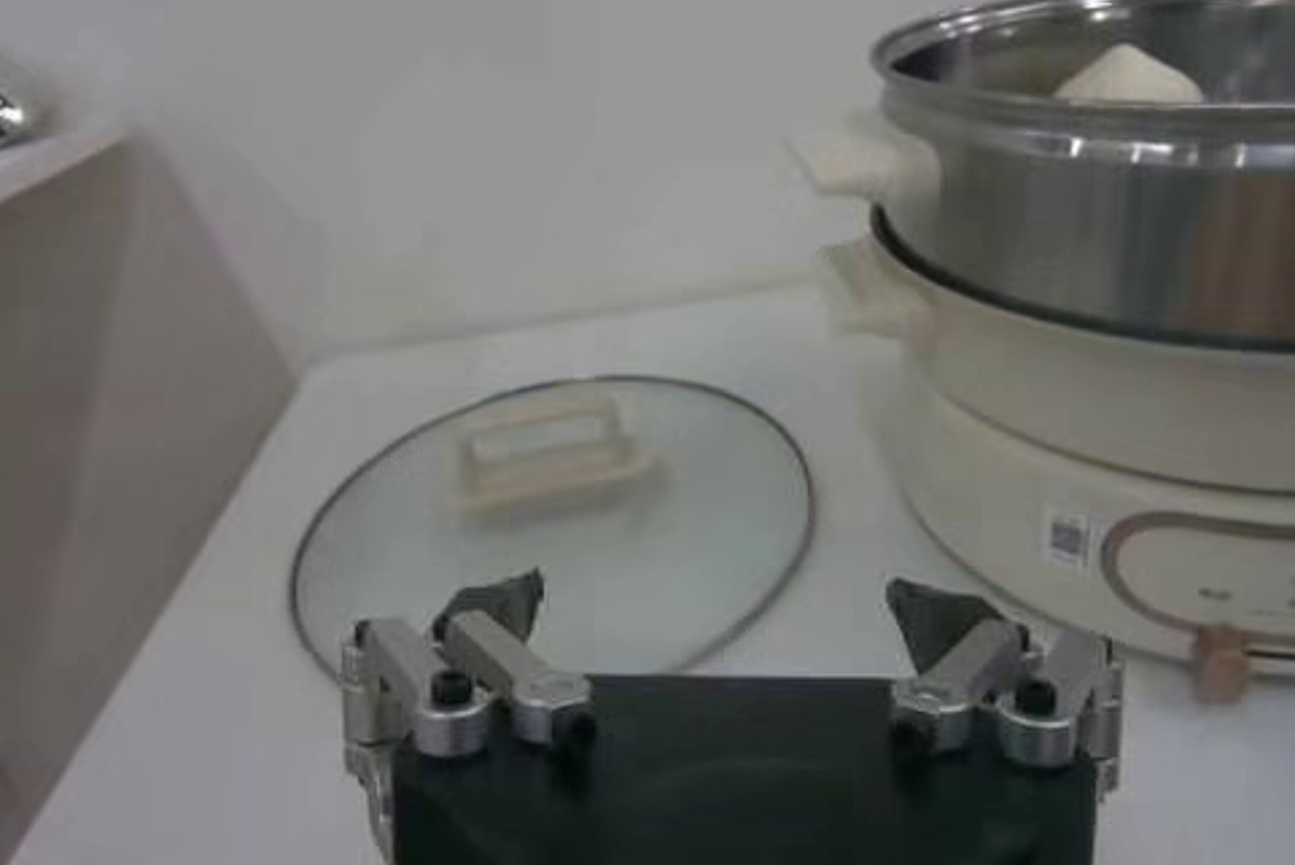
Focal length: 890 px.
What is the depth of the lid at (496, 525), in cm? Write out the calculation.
Physical size ≈ 28.1 cm
Edge pixels: (313, 525), (811, 525)
Apparent size = 811 − 313 = 498 px
Distance = focal length × physical size ÷ apparent size = 890 × 28.1 ÷ 498 = 50.2 cm
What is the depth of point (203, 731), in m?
0.388
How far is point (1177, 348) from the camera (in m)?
0.280
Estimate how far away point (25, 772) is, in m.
0.945
